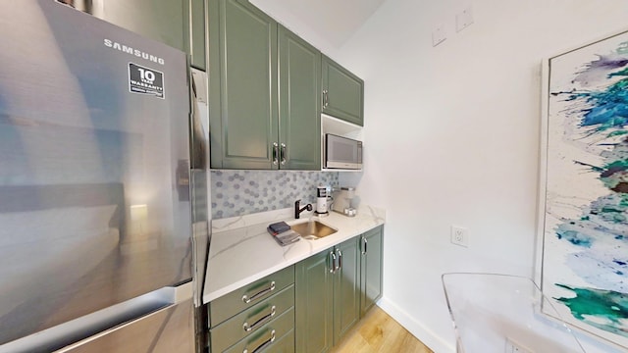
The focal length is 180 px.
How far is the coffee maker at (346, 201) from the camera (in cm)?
180.6
